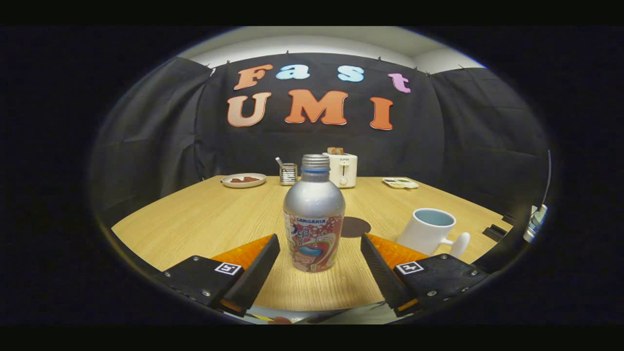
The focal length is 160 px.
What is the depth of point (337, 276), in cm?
17.9
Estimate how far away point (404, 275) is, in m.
0.063
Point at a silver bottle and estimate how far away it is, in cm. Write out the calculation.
Position in the image: (313, 219)
Endpoints: (283, 213), (344, 213)
Apparent span = 344 - 283 = 61 px
Physical span: about 6.5 cm
Depth = focal length * physical span / apparent span = 160 * 6.5 / 61 = 17.0 cm
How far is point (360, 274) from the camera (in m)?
0.177
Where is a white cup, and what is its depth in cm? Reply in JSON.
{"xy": [429, 231], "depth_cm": 16.3}
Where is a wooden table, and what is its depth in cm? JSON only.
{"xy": [204, 219], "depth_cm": 31.1}
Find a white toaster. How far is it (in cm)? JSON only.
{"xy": [341, 168], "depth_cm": 61.9}
